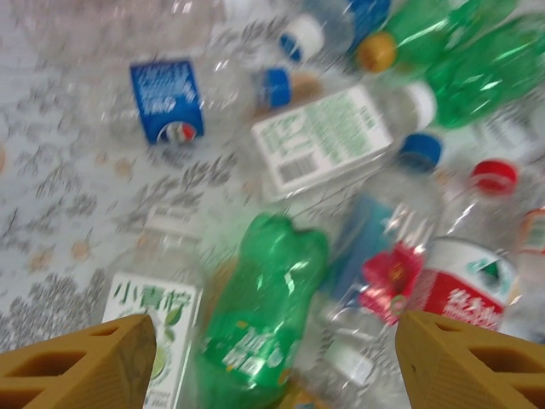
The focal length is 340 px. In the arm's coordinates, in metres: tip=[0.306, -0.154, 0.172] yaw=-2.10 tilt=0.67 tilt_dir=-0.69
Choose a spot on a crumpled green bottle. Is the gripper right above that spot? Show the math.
Crumpled green bottle: at (260, 315)
Where the gripper would land: (253, 301)
Offset right in the image ≈ 0.003 m
Offset up in the image ≈ -0.007 m
Image right, in the arm's axes = (cos(yaw), sin(yaw)) = (cos(-2.10), sin(-2.10)) = (-0.505, -0.863)
Image up, in the arm's axes = (-sin(yaw), cos(yaw)) = (0.863, -0.505)
Move = offset right · image right + offset up · image up = 0.003 · (-0.505, -0.863) + (-0.007) · (0.863, -0.505) = (-0.008, 0.001) m
New position = tip + move = (0.306, -0.154) + (-0.008, 0.001) = (0.298, -0.153) m
Length of the move = √((-0.008)² + 0.001²) = 0.008 m
Lined up (within 0.02 m)? 0.008 < 0.02, so yes
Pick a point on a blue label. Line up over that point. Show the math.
Blue label: at (166, 98)
Where the gripper would land: (253, 301)
Offset right in the image ≈ -0.057 m
Offset up in the image ≈ 0.131 m
Image right, in the arm's axes = (cos(yaw), sin(yaw)) = (cos(-2.10), sin(-2.10)) = (-0.505, -0.863)
Image up, in the arm's axes = (-sin(yaw), cos(yaw)) = (0.863, -0.505)
Move = offset right · image right + offset up · image up = -0.057 · (-0.505, -0.863) + 0.131 · (0.863, -0.505) = (0.142, -0.017) m
New position = tip + move = (0.306, -0.154) + (0.142, -0.017) = (0.448, -0.171) m
Length of the move = √(0.142² + (-0.017)²) = 0.143 m
Lined up before moving (within 0.02 m)? 0.143 ≥ 0.02, so no
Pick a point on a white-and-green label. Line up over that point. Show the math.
White-and-green label: at (174, 340)
Where the gripper would land: (253, 301)
Offset right in the image ≈ -0.050 m
Offset up in the image ≈ -0.022 m
Image right, in the arm's axes = (cos(yaw), sin(yaw)) = (cos(-2.10), sin(-2.10)) = (-0.505, -0.863)
Image up, in the arm's axes = (-sin(yaw), cos(yaw)) = (0.863, -0.505)
Move = offset right · image right + offset up · image up = -0.050 · (-0.505, -0.863) + (-0.022) · (0.863, -0.505) = (0.006, 0.054) m
New position = tip + move = (0.306, -0.154) + (0.006, 0.054) = (0.312, -0.100) m
Length of the move = √(0.006² + 0.054²) = 0.054 m
Lined up before moving (within 0.02 m)? 0.054 ≥ 0.02, so no
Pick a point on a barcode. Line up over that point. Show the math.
Barcode: at (297, 168)
Where the gripper would land: (253, 301)
Offset right in the image ≈ 0.032 m
Offset up in the image ≈ 0.090 m
Image right, in the arm's axes = (cos(yaw), sin(yaw)) = (cos(-2.10), sin(-2.10)) = (-0.505, -0.863)
Image up, in the arm's axes = (-sin(yaw), cos(yaw)) = (0.863, -0.505)
Move = offset right · image right + offset up · image up = 0.032 · (-0.505, -0.863) + 0.090 · (0.863, -0.505) = (0.062, -0.073) m
New position = tip + move = (0.306, -0.154) + (0.062, -0.073) = (0.368, -0.227) m
Length of the move = √(0.062² + (-0.073)²) = 0.096 m
Lined up before moving (within 0.02 m)? 0.096 ≥ 0.02, so no
